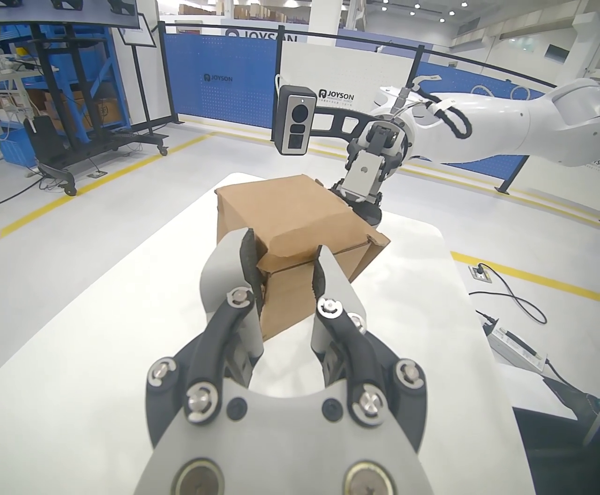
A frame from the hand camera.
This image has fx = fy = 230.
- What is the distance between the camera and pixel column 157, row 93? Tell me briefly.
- Roughly 276 cm from the viewpoint.
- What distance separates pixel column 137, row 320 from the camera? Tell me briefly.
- About 28 cm from the camera.
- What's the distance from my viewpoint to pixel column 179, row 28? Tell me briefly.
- That's 258 cm.
